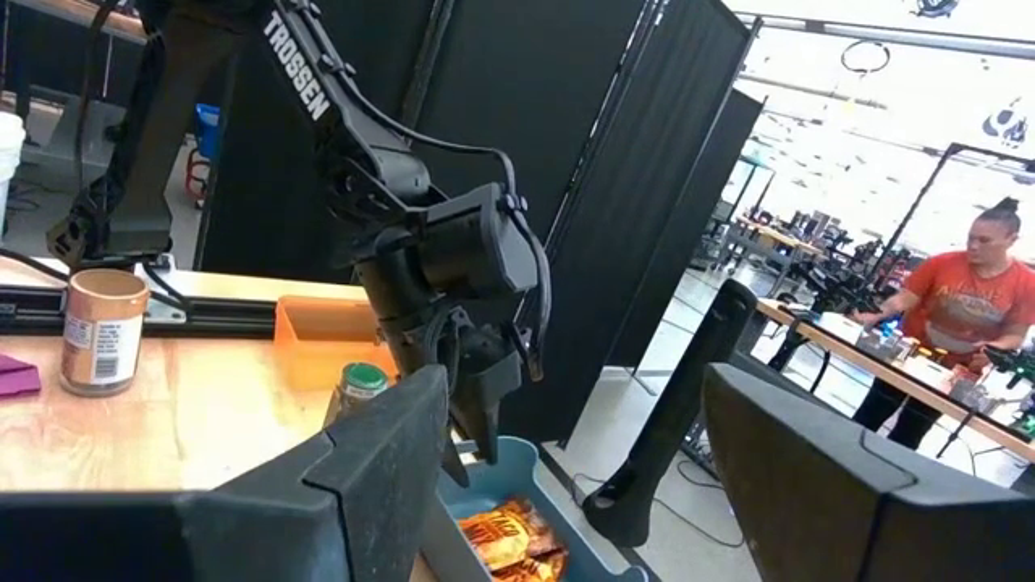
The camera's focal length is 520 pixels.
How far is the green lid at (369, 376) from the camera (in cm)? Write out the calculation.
Physical span ≈ 4.2 cm
Edges: (343, 373), (386, 379)
Span in pixels = √((386 − 343)² + (379 − 373)²) = 43 px
Depth = focal length × physical span / span in pixels = 520 × 4.2 / 43 = 50.8 cm
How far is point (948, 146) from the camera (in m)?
3.825
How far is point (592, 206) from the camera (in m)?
1.720
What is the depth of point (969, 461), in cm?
235.2
